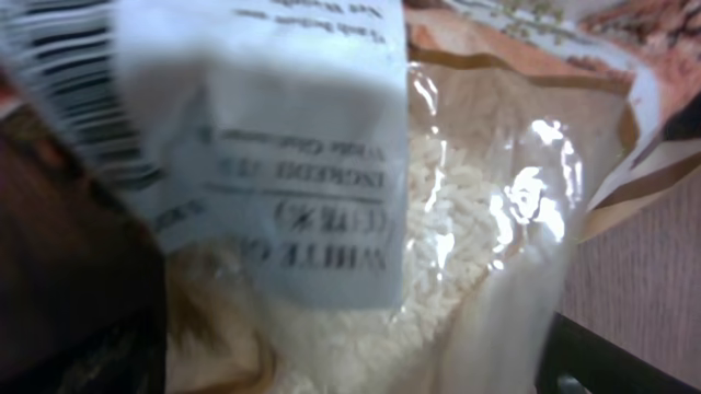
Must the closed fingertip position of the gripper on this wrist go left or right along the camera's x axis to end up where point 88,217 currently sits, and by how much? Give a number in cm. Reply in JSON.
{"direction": "left", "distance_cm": 6.9}

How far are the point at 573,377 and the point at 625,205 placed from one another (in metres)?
0.059

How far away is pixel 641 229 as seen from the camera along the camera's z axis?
11.4cm

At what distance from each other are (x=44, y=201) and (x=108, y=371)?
0.048 meters

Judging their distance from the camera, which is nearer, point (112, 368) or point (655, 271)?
point (112, 368)

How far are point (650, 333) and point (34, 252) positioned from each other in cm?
20.8

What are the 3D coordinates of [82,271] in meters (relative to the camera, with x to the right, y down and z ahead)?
(-0.075, 0.022, 0.099)

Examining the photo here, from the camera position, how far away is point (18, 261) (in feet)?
0.314

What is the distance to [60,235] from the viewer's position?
0.310 feet

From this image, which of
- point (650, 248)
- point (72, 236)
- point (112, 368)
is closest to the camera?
point (112, 368)

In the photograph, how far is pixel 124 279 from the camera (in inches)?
4.00

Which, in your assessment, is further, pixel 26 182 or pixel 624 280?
pixel 624 280

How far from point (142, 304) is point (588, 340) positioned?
116mm

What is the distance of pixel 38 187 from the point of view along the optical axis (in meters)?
0.089

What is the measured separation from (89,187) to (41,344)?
0.057m

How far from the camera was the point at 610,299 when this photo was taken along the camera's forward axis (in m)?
0.125

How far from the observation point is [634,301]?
12.7 cm

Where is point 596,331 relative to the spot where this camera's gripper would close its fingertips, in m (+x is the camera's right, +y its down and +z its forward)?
(0.093, 0.016, 0.036)

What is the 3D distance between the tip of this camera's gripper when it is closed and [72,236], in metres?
0.078

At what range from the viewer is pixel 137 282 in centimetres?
10.2

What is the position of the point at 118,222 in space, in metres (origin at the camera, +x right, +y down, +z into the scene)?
(-0.061, 0.007, 0.095)

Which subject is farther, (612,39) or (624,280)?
(624,280)

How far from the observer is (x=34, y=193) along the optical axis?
8.9 cm

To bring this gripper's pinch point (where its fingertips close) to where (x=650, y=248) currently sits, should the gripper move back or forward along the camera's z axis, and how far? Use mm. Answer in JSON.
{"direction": "forward", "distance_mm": 23}

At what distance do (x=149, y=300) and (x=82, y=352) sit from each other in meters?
0.037

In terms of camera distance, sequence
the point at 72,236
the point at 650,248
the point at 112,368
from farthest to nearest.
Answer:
the point at 650,248 → the point at 72,236 → the point at 112,368

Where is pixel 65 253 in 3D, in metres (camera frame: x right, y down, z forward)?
(-0.077, 0.016, 0.097)
